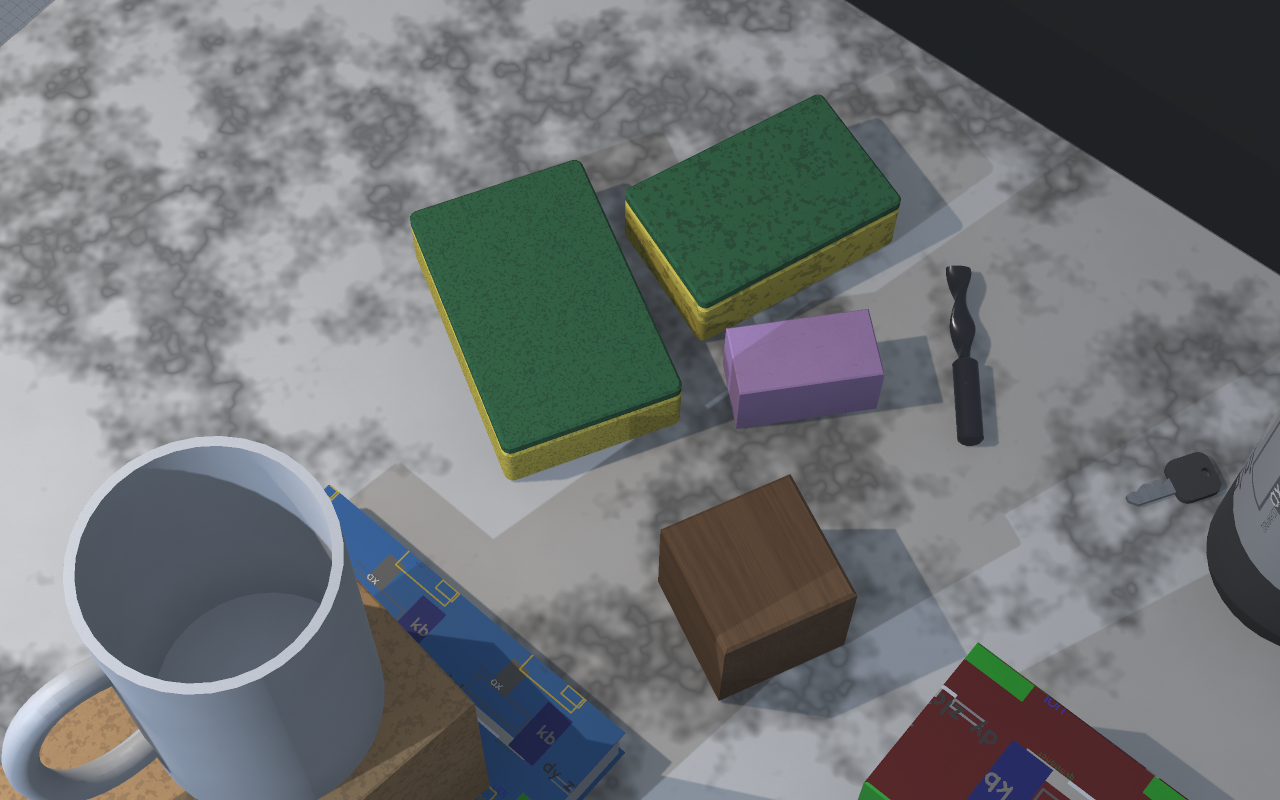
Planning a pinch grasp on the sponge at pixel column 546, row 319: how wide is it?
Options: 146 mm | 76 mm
76 mm
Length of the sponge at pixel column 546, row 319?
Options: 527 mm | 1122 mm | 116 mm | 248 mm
116 mm
